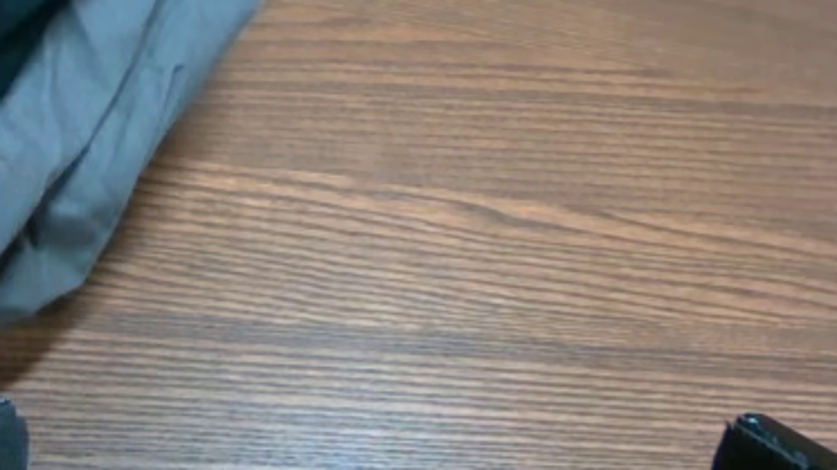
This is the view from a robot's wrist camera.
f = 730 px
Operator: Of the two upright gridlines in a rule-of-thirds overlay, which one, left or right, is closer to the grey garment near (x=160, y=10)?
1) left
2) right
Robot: 1
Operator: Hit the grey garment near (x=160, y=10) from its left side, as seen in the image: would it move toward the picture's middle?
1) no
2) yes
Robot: 2
